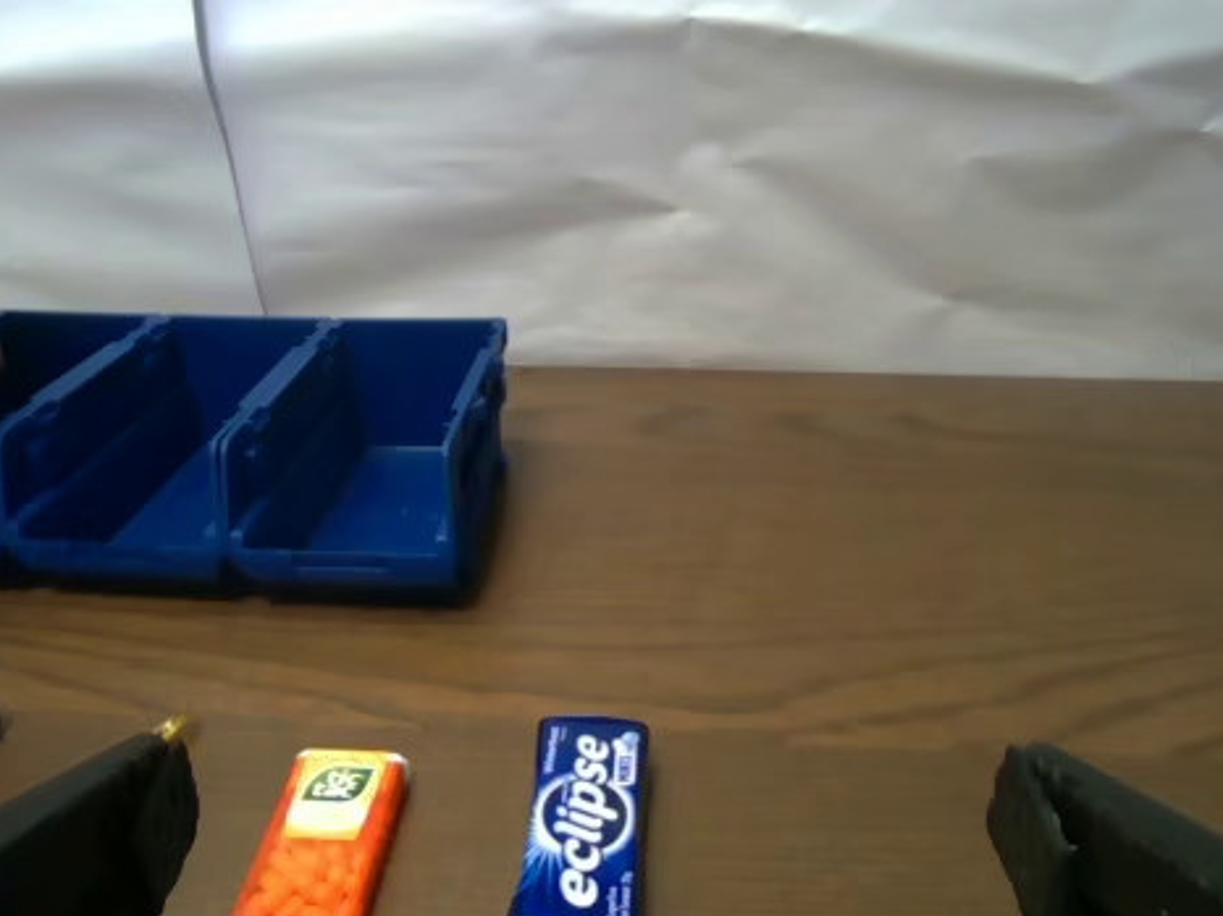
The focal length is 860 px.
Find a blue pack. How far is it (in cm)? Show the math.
Position in the image: (581, 883)
Opposite edges: (529, 829), (644, 833)
Size in the image = √((644 − 529)² + (833 − 829)²) = 115 px
Actual size ≈ 3.4 cm
Depth = focal length × actual size ÷ size in the image = 860 × 3.4 ÷ 115 = 25.4 cm
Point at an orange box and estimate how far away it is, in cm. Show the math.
Position in the image: (310, 883)
Opposite edges: (270, 833), (382, 868)
Size in the image = √((382 − 270)² + (868 − 833)²) = 117 px
Actual size ≈ 3.7 cm
Depth = focal length × actual size ÷ size in the image = 860 × 3.7 ÷ 117 = 27.2 cm
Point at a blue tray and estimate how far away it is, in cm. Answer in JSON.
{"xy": [219, 458], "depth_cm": 35.9}
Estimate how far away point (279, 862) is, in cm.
25.8
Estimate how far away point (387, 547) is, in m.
0.42
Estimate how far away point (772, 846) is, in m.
0.28
